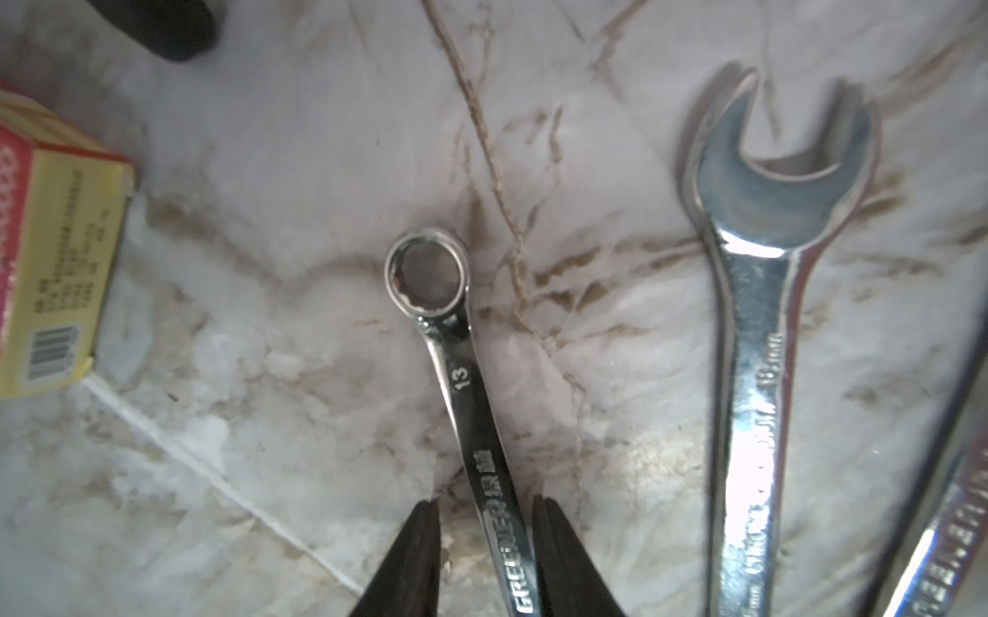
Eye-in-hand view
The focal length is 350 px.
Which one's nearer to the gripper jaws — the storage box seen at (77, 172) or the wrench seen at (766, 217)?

The wrench.

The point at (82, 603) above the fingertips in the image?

No.

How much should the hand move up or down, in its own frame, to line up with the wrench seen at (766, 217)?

2.9 inches up.

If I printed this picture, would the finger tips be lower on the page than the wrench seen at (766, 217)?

Yes.

